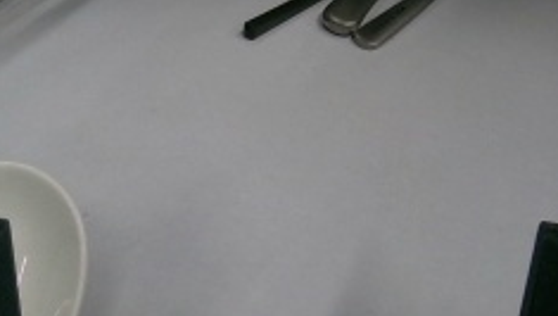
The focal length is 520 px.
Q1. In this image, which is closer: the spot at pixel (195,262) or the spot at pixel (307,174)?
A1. the spot at pixel (195,262)

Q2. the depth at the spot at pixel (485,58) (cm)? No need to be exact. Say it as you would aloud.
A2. twenty-five centimetres

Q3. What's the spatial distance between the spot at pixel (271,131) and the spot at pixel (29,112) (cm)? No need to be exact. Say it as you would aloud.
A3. nine centimetres

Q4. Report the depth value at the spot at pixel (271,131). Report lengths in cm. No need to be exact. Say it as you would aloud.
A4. nineteen centimetres

